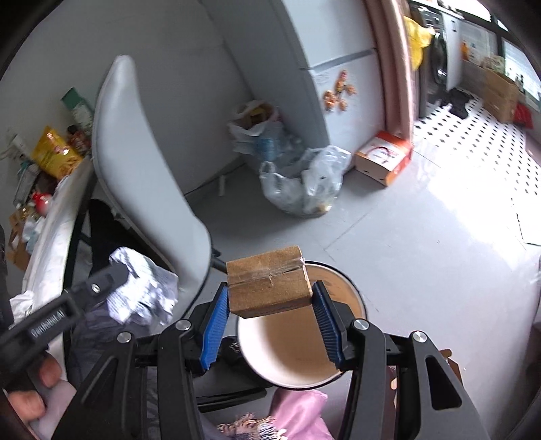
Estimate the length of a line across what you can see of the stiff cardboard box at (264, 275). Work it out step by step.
Real size ≈ 3.5 cm
Edges: (259, 254), (274, 313)
Size in pixels = √((274 - 259)² + (313 - 254)²) = 61 px
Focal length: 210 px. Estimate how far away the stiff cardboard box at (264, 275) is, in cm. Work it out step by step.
Distance from the camera = focal length × real size / size in pixels = 210 × 3.5 / 61 = 12.0 cm
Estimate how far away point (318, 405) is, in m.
0.363
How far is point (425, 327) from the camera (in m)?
0.538
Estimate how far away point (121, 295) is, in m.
0.132
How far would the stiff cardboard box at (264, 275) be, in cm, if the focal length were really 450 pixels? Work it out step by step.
Distance from the camera = focal length × real size / size in pixels = 450 × 3.5 / 61 = 25.8 cm
